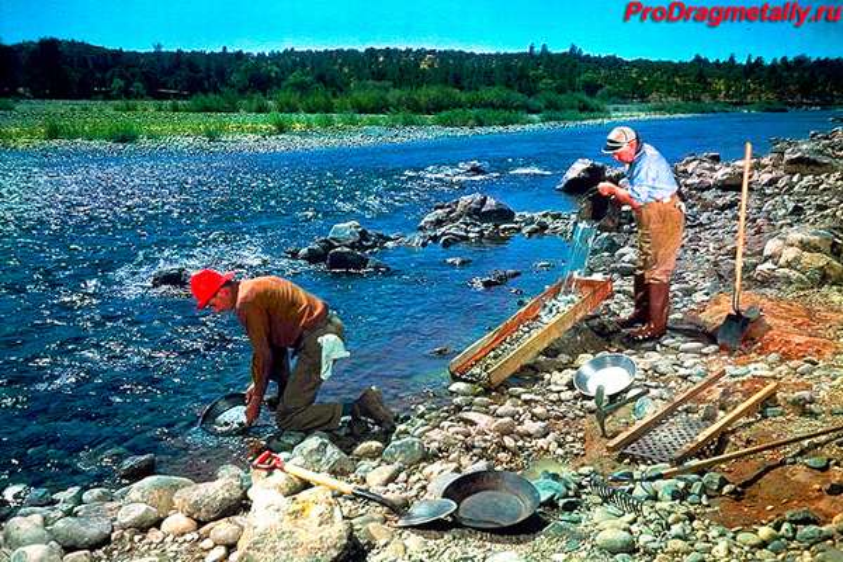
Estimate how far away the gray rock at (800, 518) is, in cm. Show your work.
Endpoints: (785, 518), (819, 518)
Physical span ≈ 20.1 cm
Span in pixels = 819 - 785 = 34 px
Focal length ≈ 680 px
Distance = focal length × physical span / span in pixels = 680 × 20.1 / 34 = 402.0 cm
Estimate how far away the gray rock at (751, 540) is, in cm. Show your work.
Endpoints: (735, 537), (763, 541)
Physical span ≈ 15.8 cm
Span in pixels = √((763 - 735)² + (541 - 537)²) = 28 px
Distance = focal length × physical span / span in pixels = 680 × 15.8 / 28 = 383.7 cm
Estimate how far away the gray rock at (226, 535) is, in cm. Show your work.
Endpoints: (208, 533), (242, 533)
Physical span ≈ 21.4 cm
Span in pixels = 242 - 208 = 34 px
Distance = focal length × physical span / span in pixels = 680 × 21.4 / 34 = 428.0 cm
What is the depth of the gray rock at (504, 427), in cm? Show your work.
Endpoints: (490, 426), (516, 426)
Physical span ≈ 21.4 cm
Span in pixels = 516 - 490 = 26 px
Distance = focal length × physical span / span in pixels = 680 × 21.4 / 26 = 559.7 cm
